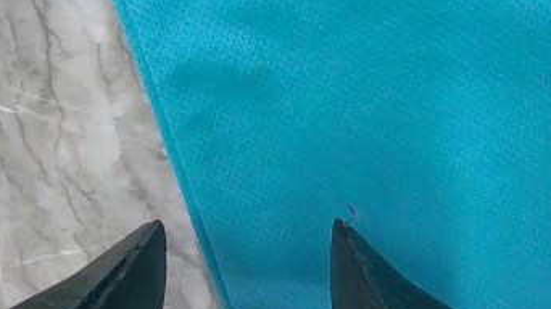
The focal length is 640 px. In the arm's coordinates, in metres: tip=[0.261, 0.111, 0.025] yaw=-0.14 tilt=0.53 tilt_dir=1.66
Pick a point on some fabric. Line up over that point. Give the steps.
Fabric: at (459, 10)
Spot straight below the gripper: (255, 210)
Error right in the picture ~ 0.046 m
Error up in the picture ~ 0.052 m
Picture right, in the arm's axes = (cos(yaw), sin(yaw)) = (cos(-0.14), sin(-0.14)) = (0.990, -0.140)
Picture up, in the arm's axes = (-sin(yaw), cos(yaw)) = (0.140, 0.990)
Move = error right * picture right + error up * picture up = 0.046 * (0.990, -0.140) + 0.052 * (0.140, 0.990) = (0.053, 0.045) m
Target = tip + move = (0.261, 0.111) + (0.053, 0.045) = (0.314, 0.156) m
Distance to move = sqrt(0.053**2 + 0.045**2) = 0.070 m
Lined up before moving (within 0.02 m)? 0.070 >= 0.02, so no
